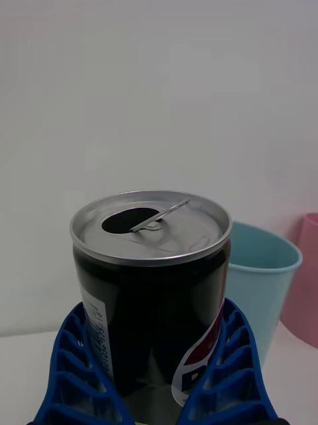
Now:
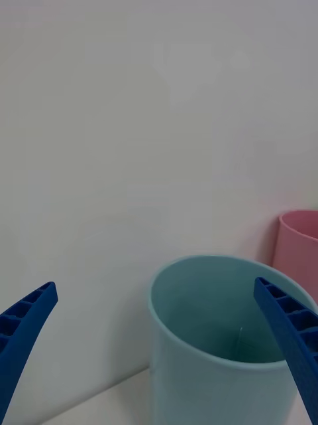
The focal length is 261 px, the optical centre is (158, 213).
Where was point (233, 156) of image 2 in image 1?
[262, 151]
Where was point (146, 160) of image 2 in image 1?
[187, 140]
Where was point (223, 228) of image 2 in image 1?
[246, 213]
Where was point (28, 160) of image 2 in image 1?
[104, 125]
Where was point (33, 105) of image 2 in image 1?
[114, 89]
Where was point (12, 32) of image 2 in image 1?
[111, 42]
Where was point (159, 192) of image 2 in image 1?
[193, 168]
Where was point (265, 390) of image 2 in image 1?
[240, 296]
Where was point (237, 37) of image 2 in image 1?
[274, 55]
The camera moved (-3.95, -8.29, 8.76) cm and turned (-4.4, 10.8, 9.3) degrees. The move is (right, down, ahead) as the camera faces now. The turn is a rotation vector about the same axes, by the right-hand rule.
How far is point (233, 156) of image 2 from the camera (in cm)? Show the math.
Match in image 1: (262, 151)
Lens distortion: small
With the camera's turn undone = (262, 151) rotated by (4.4, -10.8, -9.3) degrees = (198, 121)
Disparity in x = 198 − 233 = -35 px
Pixels from centre = 198 − 158 = 40 px
Depth = (focal length × move right − pixels from centre × move ahead) ÷ disparity = (261 × (-3.95) − 40 × 8.76) ÷ (-35) = (-1030.95 − 350.4) ÷ (-35) = -1381.35 ÷ (-35) = 39.5 cm
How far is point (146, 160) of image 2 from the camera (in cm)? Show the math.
Match in image 1: (187, 140)
Lens distortion: small
With the camera's turn undone = (187, 140) rotated by (4.4, -10.8, -9.3) degrees = (124, 118)
Disparity in y = 118 − 160 = -42 px
Pixels from centre = 118 − 213 = -95 px
Depth = (focal length × move down − pixels from centre × move ahead) ÷ disparity = (261 × (-8.29) − (-95) × 8.76) ÷ (-42) = (-2163.69 − (-832.2)) ÷ (-42) = -1331.49 ÷ (-42) = 31.7 cm
